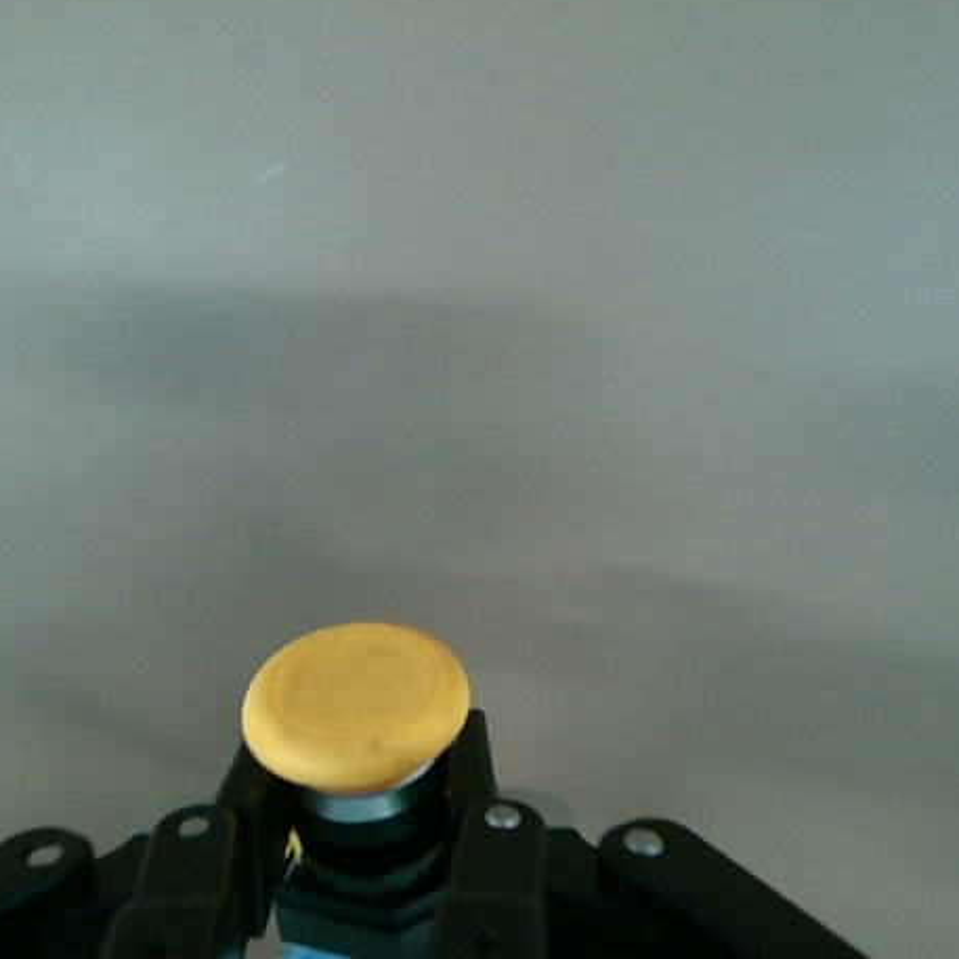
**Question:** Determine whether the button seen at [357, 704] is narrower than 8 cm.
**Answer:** yes

